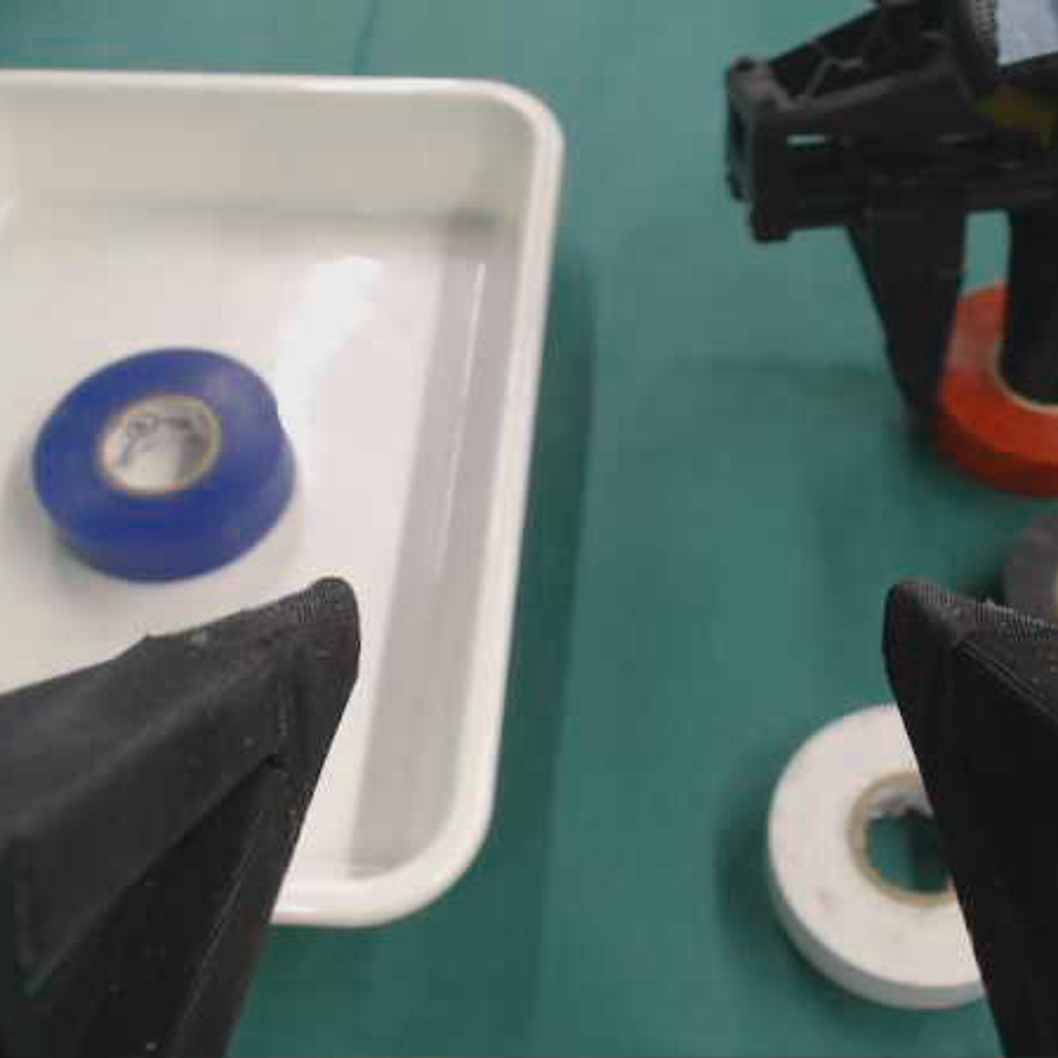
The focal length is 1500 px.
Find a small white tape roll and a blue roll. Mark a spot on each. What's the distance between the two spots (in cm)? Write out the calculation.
Small white tape roll: pixel (891, 943), depth ≈ 37.2 cm
Blue roll: pixel (163, 458), depth ≈ 46.5 cm
Difference across the image ≈ 24.3 cm
Depth difference = 46.5 - 37.2 = 9.3 cm
Total distance = sqrt(difference across the image^2 + depth difference^2) = sqrt(24.3^2 + 9.3^2) = 26.0 cm
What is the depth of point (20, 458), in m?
0.481
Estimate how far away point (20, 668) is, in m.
0.439
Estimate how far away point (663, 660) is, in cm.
43.8
